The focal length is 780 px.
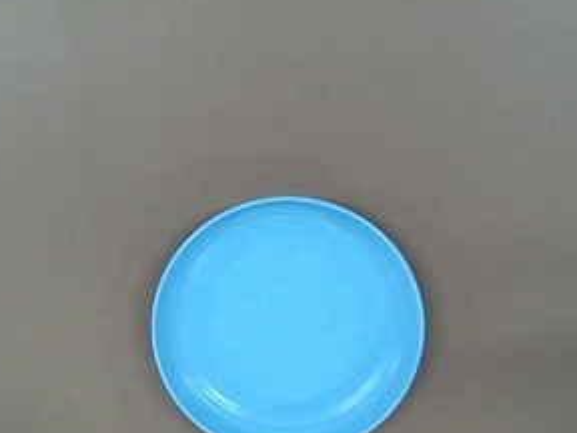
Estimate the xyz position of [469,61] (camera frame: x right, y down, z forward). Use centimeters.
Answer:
(12.6, -10.8, 55.4)

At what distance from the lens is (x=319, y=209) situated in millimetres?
557

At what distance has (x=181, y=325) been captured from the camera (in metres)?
0.57

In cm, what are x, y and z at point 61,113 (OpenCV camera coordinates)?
(-16.3, -7.4, 55.6)

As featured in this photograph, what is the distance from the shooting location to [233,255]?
1.852ft

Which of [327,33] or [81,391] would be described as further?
[81,391]

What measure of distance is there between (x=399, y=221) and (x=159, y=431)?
9.66 inches

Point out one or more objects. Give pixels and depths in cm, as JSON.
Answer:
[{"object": "blue plate", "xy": [287, 323], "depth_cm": 57.2}]

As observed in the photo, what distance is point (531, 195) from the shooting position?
0.57 metres

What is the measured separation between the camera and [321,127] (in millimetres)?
559

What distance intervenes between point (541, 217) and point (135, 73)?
0.31 metres

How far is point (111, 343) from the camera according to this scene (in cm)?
58.2

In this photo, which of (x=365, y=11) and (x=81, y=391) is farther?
(x=81, y=391)

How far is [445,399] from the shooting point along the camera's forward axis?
0.59 m

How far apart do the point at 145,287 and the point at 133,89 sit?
145mm

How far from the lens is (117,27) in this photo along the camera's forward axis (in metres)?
0.55

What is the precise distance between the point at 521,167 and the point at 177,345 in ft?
0.93
